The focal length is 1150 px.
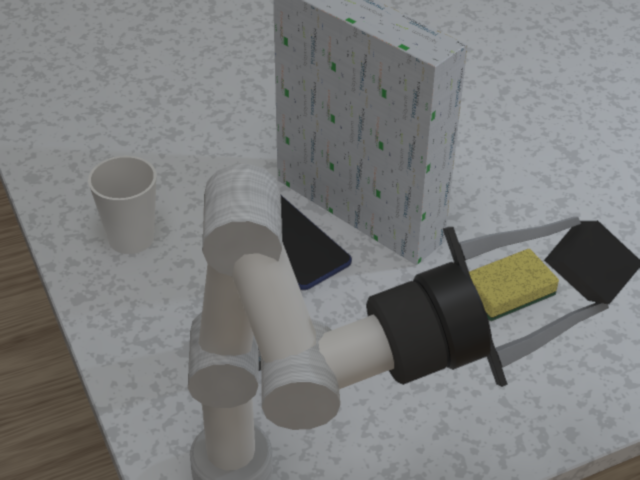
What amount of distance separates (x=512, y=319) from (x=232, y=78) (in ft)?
1.80

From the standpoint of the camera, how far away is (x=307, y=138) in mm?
1329

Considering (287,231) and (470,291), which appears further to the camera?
(287,231)

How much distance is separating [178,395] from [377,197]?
317 mm

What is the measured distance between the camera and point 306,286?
128.0cm

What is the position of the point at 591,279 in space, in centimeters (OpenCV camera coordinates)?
(21.4, 3.1, 91.0)

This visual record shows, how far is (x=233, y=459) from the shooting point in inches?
41.72

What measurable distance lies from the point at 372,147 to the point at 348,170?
0.202 feet

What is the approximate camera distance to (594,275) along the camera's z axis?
910 millimetres

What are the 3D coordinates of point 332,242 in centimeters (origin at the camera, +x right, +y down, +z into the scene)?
(1.4, 0.3, 132.9)

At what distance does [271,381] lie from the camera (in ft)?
2.84

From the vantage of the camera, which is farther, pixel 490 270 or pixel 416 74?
pixel 490 270

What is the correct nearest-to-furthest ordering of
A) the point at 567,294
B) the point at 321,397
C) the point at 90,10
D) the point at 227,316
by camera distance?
the point at 321,397 < the point at 227,316 < the point at 567,294 < the point at 90,10

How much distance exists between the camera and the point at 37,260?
4.317ft

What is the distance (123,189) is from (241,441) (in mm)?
402

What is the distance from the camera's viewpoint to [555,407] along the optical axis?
46.08 inches

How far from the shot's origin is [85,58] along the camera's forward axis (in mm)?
1601
